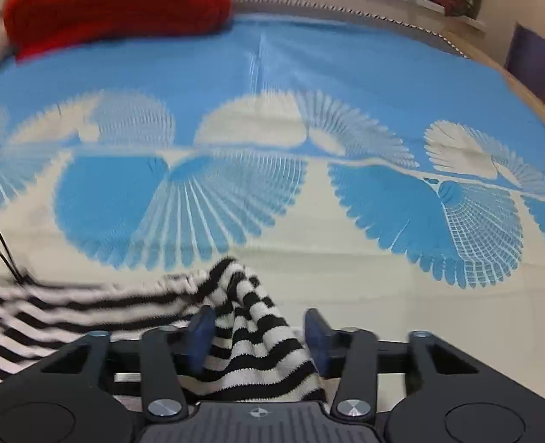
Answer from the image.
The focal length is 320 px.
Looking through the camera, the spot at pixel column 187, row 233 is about 26.7 cm away.
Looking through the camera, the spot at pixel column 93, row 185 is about 29.8 cm away.
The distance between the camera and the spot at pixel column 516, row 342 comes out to 21.4 cm.
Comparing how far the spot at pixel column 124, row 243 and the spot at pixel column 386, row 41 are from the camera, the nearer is the spot at pixel column 124, row 243.
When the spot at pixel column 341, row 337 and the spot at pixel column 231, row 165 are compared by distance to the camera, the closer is the spot at pixel column 341, row 337.
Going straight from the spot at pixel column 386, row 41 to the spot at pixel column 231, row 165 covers 69.1 cm.
